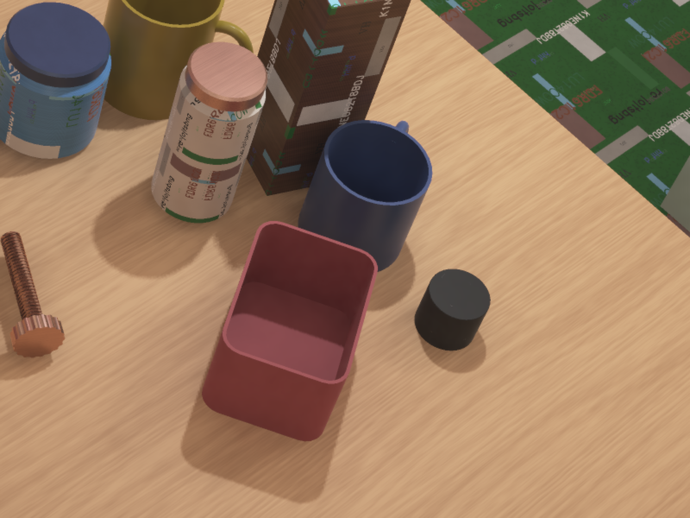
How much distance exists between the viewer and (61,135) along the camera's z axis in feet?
5.004

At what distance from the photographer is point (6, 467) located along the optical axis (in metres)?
1.364

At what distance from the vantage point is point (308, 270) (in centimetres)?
150.0

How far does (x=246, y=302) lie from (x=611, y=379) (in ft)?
0.990

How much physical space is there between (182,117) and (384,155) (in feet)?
0.617

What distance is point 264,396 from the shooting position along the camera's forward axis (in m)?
1.412

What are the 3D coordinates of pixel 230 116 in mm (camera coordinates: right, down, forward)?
(-85, -106, 1450)

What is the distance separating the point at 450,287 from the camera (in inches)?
59.80

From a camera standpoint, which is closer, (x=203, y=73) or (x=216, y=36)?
(x=203, y=73)

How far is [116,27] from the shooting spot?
1549 millimetres

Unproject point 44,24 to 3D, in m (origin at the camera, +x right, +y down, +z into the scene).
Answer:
(-0.233, -0.182, 1.505)

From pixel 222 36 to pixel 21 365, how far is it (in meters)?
0.402

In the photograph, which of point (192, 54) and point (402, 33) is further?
point (402, 33)

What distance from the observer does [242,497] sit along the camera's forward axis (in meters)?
1.398

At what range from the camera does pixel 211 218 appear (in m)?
1.543

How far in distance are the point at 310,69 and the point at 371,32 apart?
0.178 feet

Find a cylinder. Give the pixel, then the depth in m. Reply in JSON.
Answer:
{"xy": [452, 309], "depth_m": 1.505}
